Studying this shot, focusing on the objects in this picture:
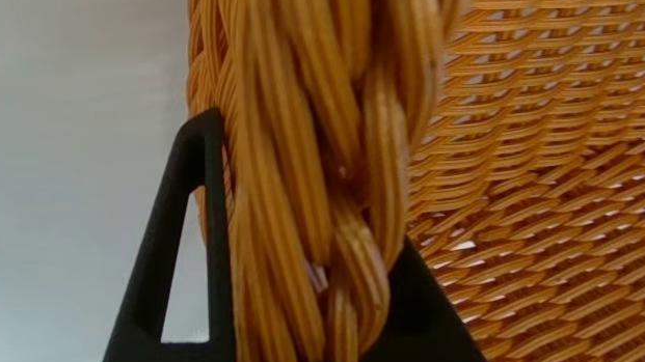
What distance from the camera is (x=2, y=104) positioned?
164 mm

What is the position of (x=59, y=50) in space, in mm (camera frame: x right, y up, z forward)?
(-69, 34, 166)

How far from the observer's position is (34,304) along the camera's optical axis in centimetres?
20.1

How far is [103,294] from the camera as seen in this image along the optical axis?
21.4cm

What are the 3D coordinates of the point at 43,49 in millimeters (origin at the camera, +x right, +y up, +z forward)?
(-72, 34, 163)

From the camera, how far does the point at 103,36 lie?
0.17 m

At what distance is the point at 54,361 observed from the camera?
0.711ft

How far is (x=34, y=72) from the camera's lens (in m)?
0.17

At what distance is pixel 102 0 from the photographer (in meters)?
0.17

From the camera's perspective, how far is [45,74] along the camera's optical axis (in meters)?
0.17

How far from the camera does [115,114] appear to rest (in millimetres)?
185

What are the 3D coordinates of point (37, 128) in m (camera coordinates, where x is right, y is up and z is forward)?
(-0.078, 0.014, 0.173)
